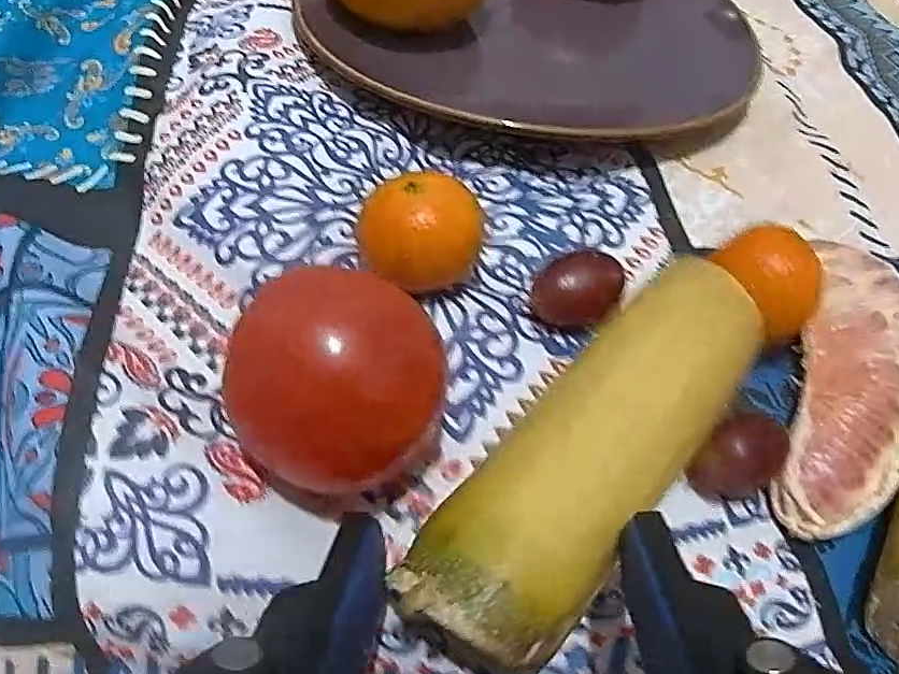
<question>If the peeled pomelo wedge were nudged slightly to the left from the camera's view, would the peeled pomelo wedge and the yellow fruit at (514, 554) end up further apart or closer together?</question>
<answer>Closer together</answer>
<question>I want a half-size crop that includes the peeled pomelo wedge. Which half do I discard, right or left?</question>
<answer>Left</answer>
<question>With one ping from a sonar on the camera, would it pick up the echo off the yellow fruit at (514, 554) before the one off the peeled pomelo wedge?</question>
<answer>Yes</answer>
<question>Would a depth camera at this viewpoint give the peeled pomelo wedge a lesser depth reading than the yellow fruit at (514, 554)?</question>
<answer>No</answer>
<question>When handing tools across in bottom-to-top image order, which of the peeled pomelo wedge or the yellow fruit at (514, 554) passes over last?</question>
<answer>The peeled pomelo wedge</answer>
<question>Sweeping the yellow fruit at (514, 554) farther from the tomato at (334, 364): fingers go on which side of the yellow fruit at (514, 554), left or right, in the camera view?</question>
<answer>Left</answer>
